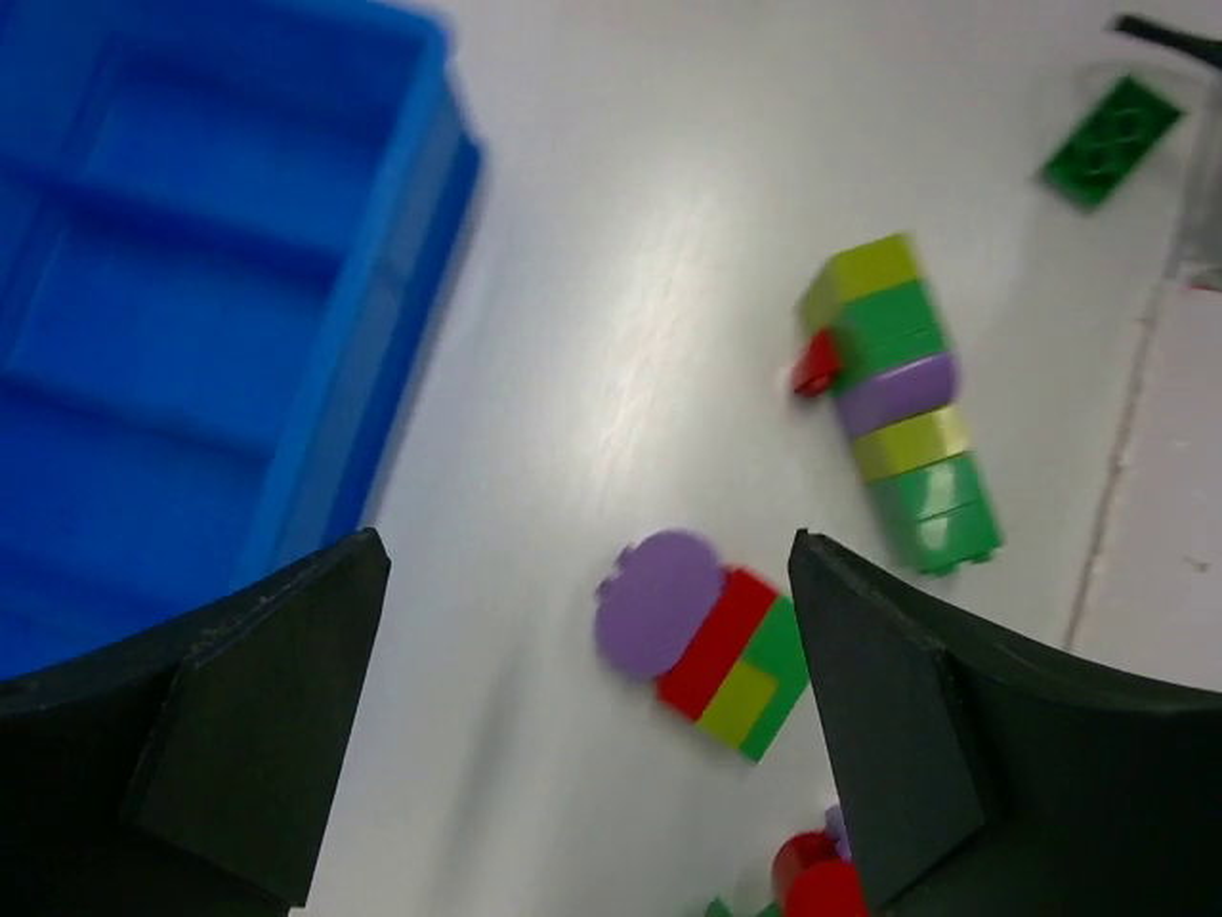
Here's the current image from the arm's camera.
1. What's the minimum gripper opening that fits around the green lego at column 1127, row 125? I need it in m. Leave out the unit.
0.030
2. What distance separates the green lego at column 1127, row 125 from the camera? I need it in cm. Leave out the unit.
32.8
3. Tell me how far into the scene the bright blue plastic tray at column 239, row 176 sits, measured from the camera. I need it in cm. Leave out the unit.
35.4
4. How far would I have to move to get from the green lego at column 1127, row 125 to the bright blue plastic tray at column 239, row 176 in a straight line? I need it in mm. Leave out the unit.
407
